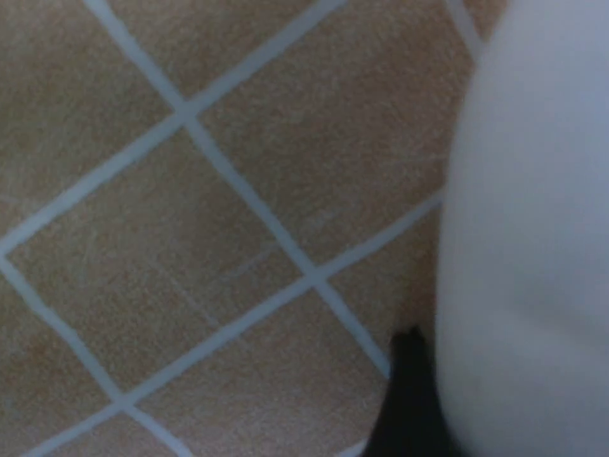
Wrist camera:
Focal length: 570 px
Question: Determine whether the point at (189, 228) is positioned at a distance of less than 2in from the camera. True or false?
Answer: false

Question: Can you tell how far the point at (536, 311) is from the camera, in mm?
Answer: Approximately 94mm.

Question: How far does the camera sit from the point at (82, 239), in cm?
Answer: It's roughly 11.3cm from the lens.

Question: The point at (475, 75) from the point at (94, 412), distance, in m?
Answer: About 0.104m.

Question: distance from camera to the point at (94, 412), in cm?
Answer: Its depth is about 12.6cm.

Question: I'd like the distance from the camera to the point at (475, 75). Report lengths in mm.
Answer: The depth is 100mm.

